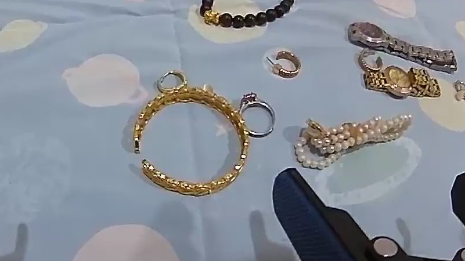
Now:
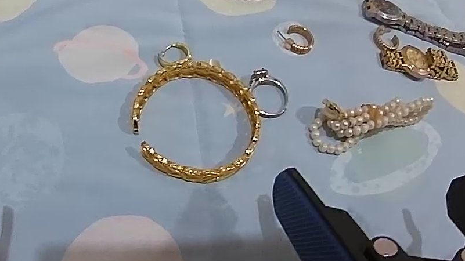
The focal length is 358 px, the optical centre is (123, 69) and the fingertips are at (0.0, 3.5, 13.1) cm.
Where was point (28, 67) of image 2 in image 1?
[36, 92]
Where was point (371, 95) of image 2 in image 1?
[352, 114]
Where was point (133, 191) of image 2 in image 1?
[134, 203]
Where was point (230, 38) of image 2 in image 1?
[222, 64]
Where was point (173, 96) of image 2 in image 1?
[170, 119]
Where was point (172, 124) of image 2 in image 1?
[169, 144]
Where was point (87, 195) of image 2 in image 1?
[91, 207]
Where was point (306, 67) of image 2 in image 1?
[293, 90]
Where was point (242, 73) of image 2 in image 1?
[233, 97]
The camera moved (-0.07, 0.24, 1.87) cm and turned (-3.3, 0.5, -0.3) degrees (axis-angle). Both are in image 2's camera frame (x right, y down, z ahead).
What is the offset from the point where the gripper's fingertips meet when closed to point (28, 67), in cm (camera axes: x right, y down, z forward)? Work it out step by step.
Same point in image 1: (36, 92)
Lens distortion: small
Without the rotation = (36, 92) rotated by (3.3, -0.5, 0.3) degrees = (33, 71)
Parallax in x = 33 - 28 = 5 px, too small to triangulate
Depth by eye ~ 18.9 cm
Right of the camera ~ -5.2 cm
Down from the camera ~ -0.1 cm
From the fingertips = (right, down, depth) - fingertips = (-5.2, -0.1, 18.9) - (0.0, 3.5, 13.1) = (-5.2, -3.6, 5.8) cm
Is that point where the fingertips would close? no
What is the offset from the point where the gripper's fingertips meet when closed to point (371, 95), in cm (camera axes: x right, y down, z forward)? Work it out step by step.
Same point in image 1: (352, 114)
Lens distortion: too large to triangulate
Depth by eye ~ 15.3 cm
Right of the camera ~ 12.9 cm
Down from the camera ~ 1.3 cm
From the fingertips = (right, down, depth) - fingertips = (12.9, 1.3, 15.3) - (0.0, 3.5, 13.1) = (12.9, -2.2, 2.2) cm
Is that point where the fingertips would close? no
